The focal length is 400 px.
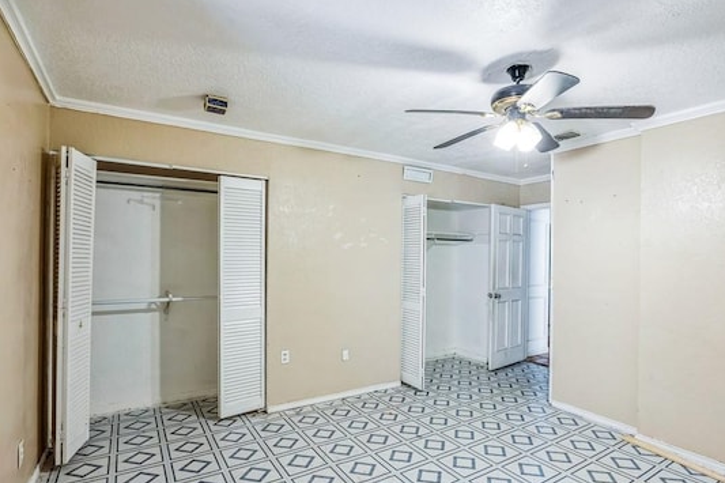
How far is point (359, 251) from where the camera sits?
13.8 feet

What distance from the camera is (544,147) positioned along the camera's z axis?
8.95ft

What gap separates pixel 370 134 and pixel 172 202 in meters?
2.06

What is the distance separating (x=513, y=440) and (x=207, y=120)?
141 inches

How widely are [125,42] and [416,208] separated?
2894 mm

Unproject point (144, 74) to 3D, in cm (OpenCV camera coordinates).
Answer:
(-132, -101, 258)

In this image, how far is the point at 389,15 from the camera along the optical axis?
1847 millimetres

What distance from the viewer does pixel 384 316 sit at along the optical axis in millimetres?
4333

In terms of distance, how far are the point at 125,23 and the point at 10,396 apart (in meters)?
1.93

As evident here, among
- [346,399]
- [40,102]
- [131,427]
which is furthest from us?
[346,399]

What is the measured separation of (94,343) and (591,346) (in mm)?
4488

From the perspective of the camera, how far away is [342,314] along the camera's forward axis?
4.08 metres

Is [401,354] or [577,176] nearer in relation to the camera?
[577,176]

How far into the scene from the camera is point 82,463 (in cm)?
282

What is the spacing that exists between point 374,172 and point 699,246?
2.89 meters

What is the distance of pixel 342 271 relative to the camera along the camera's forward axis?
4091mm

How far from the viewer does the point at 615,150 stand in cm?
335

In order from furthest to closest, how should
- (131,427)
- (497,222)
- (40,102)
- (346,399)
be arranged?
(497,222) > (346,399) > (131,427) > (40,102)

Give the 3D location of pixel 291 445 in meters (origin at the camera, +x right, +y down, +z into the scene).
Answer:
(-0.53, 1.57, 3.05)

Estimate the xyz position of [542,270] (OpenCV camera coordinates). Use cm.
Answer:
(270, 43, 579)

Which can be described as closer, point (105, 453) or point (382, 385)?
point (105, 453)

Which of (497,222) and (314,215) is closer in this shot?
(314,215)

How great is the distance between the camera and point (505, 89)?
2139mm
